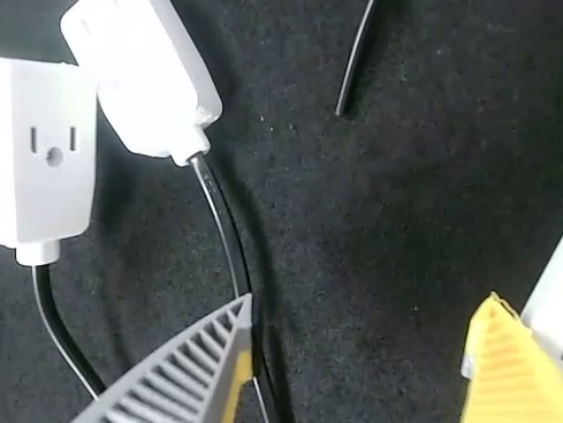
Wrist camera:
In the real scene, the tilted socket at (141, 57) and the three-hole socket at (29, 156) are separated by 0.043 m, point to point.
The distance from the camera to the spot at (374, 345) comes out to 0.145 m.
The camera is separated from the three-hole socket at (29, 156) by 0.151 m.
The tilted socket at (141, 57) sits 0.149 m from the camera.
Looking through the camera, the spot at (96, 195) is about 0.170 m away.
